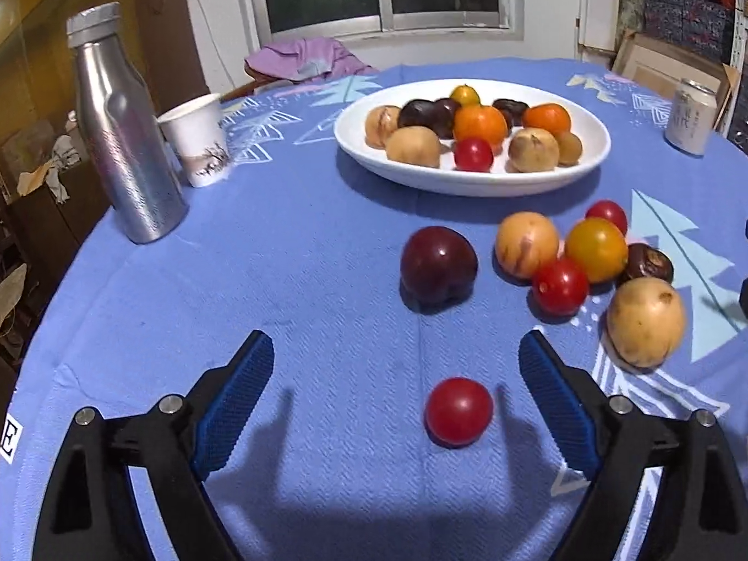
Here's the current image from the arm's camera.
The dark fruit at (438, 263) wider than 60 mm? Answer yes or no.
No.
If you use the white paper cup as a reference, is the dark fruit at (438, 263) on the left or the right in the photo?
right
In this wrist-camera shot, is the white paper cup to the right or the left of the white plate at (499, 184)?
left
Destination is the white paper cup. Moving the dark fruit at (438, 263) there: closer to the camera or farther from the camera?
farther
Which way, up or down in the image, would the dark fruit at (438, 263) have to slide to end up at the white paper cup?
up
